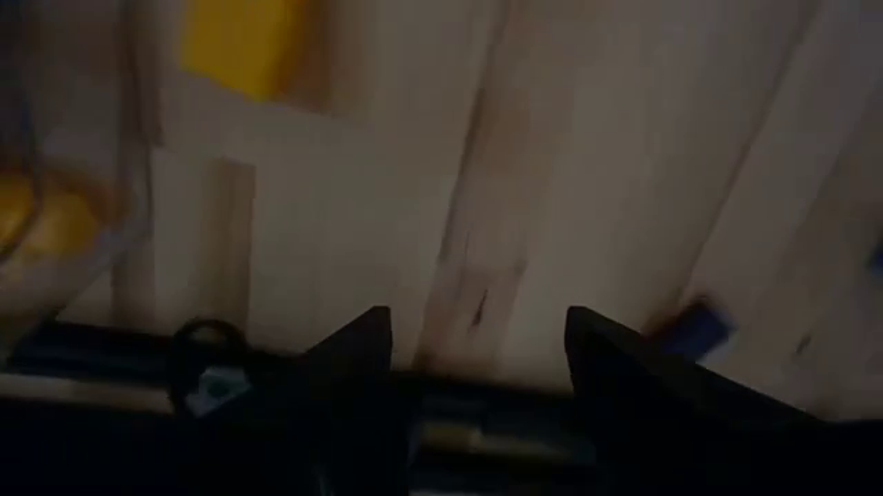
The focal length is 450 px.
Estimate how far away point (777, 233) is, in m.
0.244
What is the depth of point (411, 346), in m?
0.252
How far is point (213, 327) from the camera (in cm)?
23.7
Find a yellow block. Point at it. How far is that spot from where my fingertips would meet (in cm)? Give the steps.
Where the fingertips would meet: at (486, 330), depth: about 11.0 cm
Yellow block: at (246, 33), depth: about 16.1 cm
Forward = object depth - fingertip depth = 16.1 - 11.0 = 5.1 cm
Right of the fingertips: about -8.2 cm
Down from the fingertips: about -9.9 cm
Distance = sqrt(forward^2 + right^2 + down^2) = sqrt(5.1^2 + (-8.2)^2 + (-9.9)^2) = 13.8 cm
